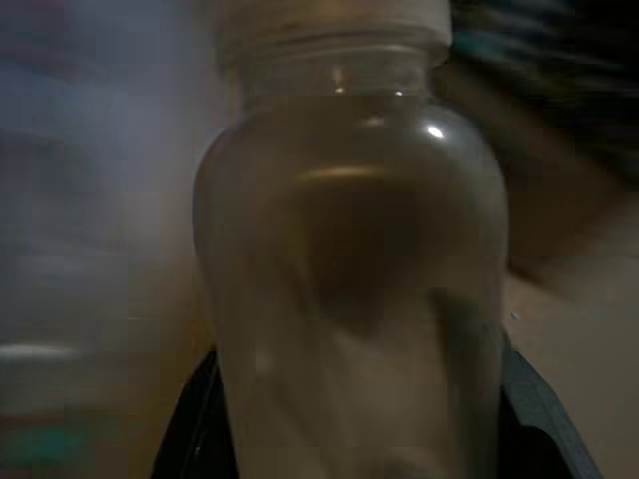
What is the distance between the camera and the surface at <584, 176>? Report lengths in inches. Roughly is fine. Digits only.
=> 37
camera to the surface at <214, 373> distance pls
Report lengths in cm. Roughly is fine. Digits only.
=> 7
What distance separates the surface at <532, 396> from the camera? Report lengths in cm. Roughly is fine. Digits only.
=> 7
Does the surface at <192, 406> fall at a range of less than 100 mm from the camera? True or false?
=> True
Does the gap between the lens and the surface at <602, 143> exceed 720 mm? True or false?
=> True
